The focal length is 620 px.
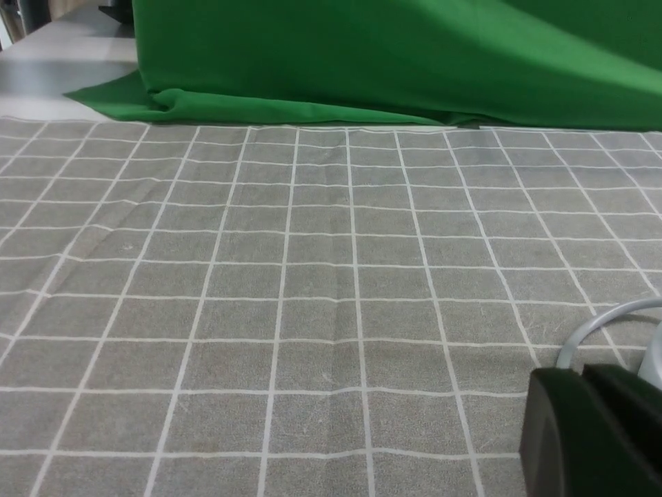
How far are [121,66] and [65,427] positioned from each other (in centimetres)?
57.0

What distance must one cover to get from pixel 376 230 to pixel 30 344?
24.0 centimetres

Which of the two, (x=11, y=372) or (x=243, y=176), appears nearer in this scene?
(x=11, y=372)

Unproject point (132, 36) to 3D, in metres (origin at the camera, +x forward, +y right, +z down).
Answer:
(0.878, -0.275, -0.295)

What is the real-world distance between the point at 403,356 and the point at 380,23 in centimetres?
35.2

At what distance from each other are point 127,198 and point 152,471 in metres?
0.27

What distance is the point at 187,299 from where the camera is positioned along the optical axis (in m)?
0.40

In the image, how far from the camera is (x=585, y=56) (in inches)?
23.71

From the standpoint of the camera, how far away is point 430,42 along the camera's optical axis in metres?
0.58

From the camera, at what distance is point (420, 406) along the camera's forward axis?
32.3cm

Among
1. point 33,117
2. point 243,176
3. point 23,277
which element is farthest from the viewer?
point 33,117

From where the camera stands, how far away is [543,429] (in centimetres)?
10.4

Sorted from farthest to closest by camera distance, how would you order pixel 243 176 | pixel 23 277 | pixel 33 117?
pixel 33 117 > pixel 243 176 > pixel 23 277

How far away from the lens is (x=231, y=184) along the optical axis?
0.52 m

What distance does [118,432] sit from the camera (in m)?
0.31

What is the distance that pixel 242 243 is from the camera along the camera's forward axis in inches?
17.73

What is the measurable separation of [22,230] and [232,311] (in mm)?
191

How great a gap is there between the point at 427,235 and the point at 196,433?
0.23 meters

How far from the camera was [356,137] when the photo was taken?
602mm

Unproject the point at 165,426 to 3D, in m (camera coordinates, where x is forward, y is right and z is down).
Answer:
(0.312, -0.083, 0.089)

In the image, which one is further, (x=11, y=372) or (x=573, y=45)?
(x=573, y=45)

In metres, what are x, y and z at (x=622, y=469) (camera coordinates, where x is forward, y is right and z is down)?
(0.085, 0.040, 0.031)

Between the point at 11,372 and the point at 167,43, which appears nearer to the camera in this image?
the point at 11,372
